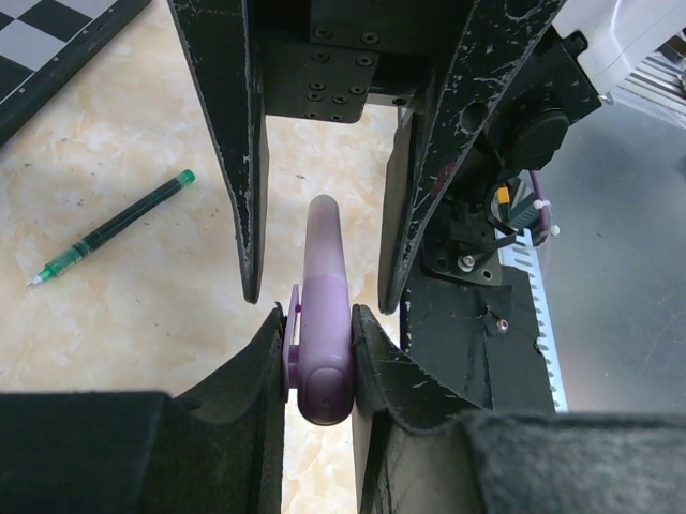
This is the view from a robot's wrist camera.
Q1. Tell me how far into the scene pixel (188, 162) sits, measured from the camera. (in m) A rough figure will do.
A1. Looks like 0.33 meters.

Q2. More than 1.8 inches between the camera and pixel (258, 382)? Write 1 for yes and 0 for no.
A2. 1

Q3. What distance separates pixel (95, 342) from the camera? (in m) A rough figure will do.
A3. I'd say 0.24 meters.

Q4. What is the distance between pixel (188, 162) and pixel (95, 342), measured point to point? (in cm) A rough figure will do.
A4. Approximately 14 centimeters.

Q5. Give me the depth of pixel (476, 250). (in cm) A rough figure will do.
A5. Around 36 centimeters.

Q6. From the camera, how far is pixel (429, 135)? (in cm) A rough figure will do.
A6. I'd estimate 14 centimeters.

